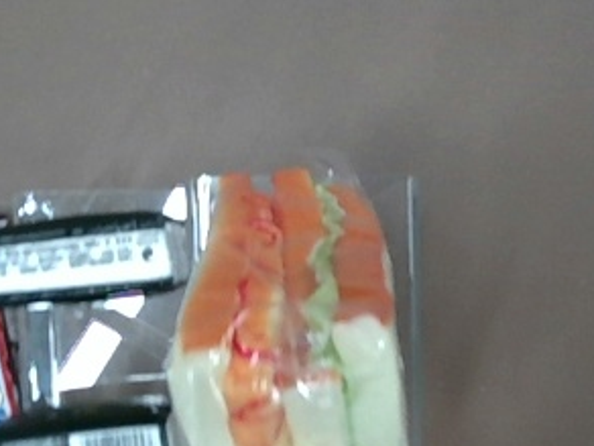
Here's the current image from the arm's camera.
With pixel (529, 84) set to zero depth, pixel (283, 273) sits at -21.2 cm.
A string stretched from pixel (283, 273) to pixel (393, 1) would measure 25.7 cm.
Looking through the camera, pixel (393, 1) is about 42.2 cm away.
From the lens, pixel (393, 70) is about 42.0 cm away.
